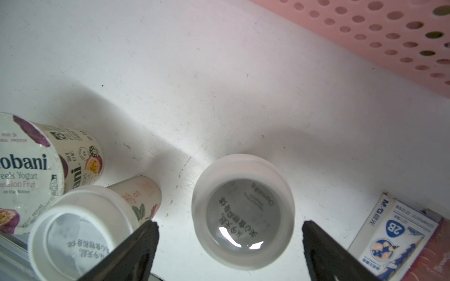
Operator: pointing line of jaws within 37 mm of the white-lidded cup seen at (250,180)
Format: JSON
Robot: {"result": true}
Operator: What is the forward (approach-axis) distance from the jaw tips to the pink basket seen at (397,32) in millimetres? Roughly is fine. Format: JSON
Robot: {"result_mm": 74}
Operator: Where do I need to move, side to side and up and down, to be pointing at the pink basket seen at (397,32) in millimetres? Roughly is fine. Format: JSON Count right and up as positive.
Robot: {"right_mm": 126, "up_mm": 102}
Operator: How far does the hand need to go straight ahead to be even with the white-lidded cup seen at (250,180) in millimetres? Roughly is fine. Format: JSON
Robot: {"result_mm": 20}
